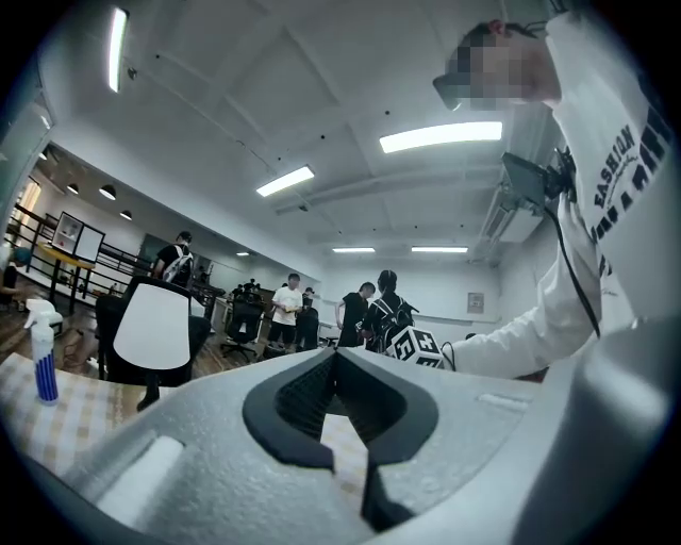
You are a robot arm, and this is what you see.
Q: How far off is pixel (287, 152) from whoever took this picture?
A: 251 cm
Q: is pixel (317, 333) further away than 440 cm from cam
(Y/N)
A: N
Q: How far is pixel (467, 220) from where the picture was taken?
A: 289 cm
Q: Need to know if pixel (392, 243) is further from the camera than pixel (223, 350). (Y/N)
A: Y
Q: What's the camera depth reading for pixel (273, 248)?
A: 411 cm
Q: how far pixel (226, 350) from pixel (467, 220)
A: 548 cm
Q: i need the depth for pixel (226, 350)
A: 235 cm
